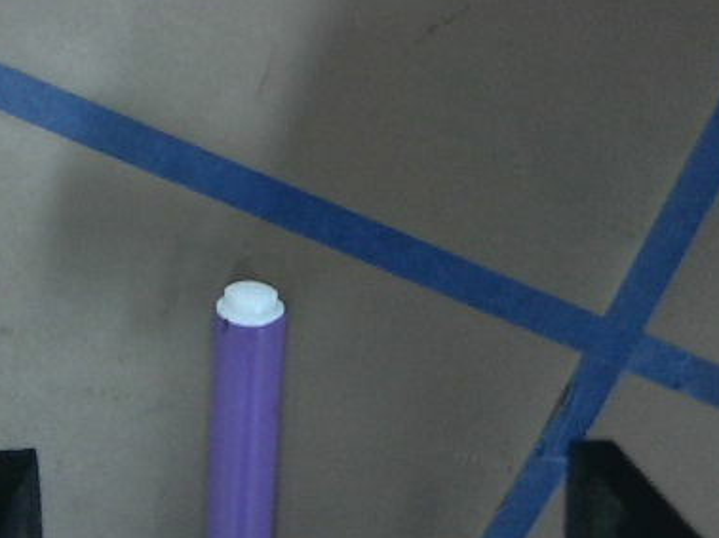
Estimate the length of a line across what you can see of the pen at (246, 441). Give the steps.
Actual size ≈ 1.6 cm
Edges: (210, 440), (279, 443)
Size in pixels = √((279 - 210)² + (443 - 440)²) = 69 px
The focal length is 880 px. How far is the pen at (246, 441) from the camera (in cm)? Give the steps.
Distance = focal length × actual size / size in pixels = 880 × 1.6 / 69 = 20.4 cm
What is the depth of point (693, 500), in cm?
21.7
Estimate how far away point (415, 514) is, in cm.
21.9
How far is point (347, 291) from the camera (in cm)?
20.7
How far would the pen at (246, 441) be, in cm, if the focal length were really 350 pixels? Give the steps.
Distance = focal length × actual size / size in pixels = 350 × 1.6 / 69 = 8.1 cm
